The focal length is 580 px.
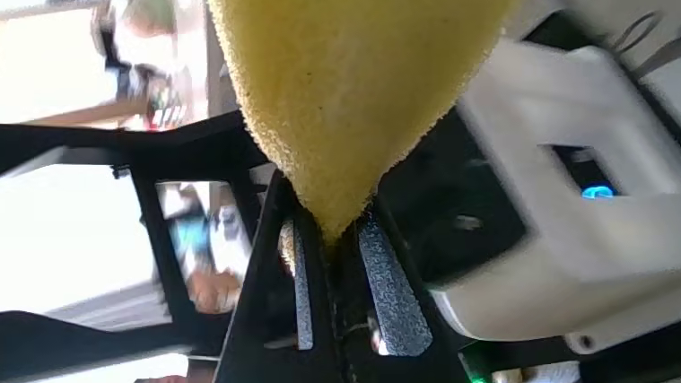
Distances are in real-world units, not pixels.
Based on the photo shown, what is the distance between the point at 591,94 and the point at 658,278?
12.0cm

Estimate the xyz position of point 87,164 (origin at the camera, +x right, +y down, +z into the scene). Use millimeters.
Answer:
(-94, -10, 205)

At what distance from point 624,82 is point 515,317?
0.24 metres

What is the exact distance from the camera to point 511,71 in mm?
303

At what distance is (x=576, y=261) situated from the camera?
0.23 metres

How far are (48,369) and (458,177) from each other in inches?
6.55

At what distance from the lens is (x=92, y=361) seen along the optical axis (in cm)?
15.8

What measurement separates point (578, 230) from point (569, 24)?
0.836ft

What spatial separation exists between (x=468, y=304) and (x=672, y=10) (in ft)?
4.17

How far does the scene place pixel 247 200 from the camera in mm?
242

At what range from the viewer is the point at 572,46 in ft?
1.50

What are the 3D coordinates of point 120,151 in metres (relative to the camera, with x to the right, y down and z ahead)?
(-0.082, -0.015, 0.207)

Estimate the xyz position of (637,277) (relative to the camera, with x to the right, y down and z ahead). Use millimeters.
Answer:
(129, 38, 271)

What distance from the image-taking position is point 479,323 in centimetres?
25.4

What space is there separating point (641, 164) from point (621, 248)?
13.8 centimetres

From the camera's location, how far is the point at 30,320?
0.15m

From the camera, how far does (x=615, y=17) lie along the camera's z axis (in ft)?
4.54

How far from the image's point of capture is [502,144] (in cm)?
25.2
